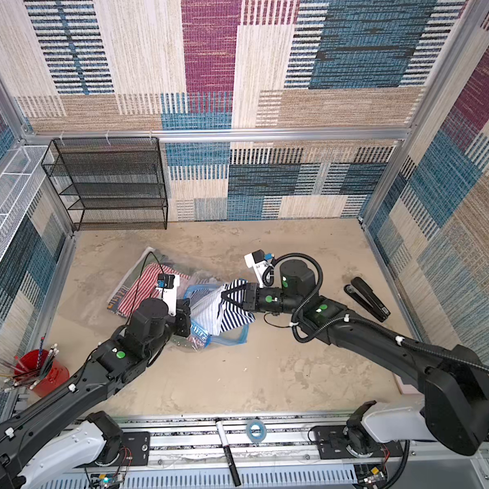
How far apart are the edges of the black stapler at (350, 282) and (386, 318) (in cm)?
14.6
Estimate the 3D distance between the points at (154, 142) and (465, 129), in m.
0.832
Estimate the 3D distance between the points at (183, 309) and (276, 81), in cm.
66.7
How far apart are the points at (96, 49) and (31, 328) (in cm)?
83.8
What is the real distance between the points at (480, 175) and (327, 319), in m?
0.544
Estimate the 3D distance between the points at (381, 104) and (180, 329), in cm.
86.5
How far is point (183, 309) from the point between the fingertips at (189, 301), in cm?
9.9
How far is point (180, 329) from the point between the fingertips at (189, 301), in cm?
10.4
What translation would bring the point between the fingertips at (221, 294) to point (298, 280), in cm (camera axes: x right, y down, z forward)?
14.7, -4.7, -15.0
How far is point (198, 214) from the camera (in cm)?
124.2
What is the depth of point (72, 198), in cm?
116.1
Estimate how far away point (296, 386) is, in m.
0.845
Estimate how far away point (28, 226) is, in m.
0.993
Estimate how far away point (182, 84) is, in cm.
85.3
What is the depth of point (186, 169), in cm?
108.6
